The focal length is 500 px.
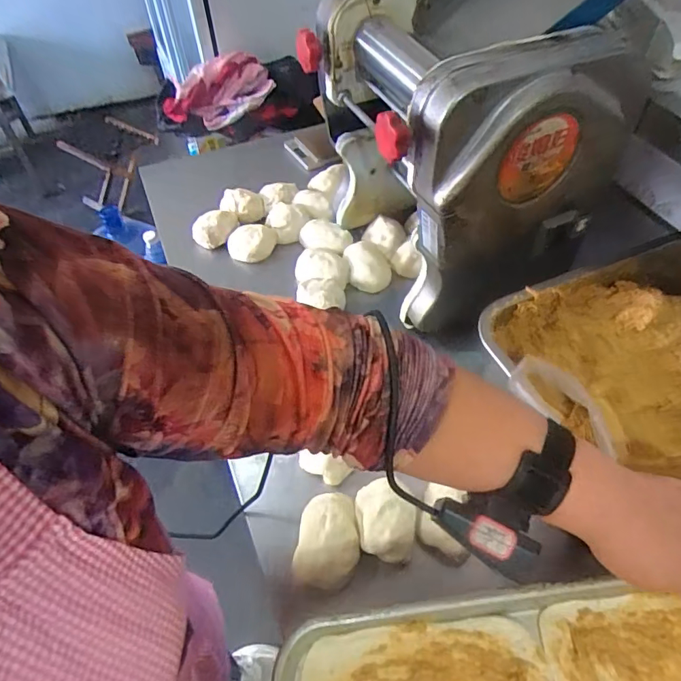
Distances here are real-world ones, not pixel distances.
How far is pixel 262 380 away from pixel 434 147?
29.6 cm

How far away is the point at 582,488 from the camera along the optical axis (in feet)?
1.054

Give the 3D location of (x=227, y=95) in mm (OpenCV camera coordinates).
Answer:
(-273, -595, 1197)

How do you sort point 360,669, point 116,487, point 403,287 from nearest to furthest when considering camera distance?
1. point 116,487
2. point 360,669
3. point 403,287

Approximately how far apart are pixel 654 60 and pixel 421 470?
55.0cm

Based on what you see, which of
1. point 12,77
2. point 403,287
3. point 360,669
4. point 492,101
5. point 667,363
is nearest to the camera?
point 360,669

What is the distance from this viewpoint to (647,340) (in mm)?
546

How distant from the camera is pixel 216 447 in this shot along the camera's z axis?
11.49 inches

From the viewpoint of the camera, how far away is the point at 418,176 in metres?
0.481

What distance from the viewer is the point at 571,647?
37.6 centimetres

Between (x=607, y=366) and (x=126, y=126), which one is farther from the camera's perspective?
(x=126, y=126)

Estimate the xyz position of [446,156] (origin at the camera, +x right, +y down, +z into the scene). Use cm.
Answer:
(9.8, -17.0, 45.4)

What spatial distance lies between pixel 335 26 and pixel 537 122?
10.92 inches

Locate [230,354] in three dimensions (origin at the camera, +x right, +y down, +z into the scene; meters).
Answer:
(-0.058, 0.007, 0.266)

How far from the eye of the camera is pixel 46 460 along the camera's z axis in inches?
8.26

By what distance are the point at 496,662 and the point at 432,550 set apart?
16.2 cm

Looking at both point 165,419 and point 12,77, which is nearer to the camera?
point 165,419

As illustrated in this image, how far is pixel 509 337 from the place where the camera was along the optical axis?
567 mm

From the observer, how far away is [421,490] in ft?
1.837

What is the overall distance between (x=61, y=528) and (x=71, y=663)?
2.51 inches

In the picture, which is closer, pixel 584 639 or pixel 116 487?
pixel 116 487

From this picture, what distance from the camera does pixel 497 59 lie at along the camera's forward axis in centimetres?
42.0

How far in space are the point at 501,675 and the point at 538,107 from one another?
1.509 ft
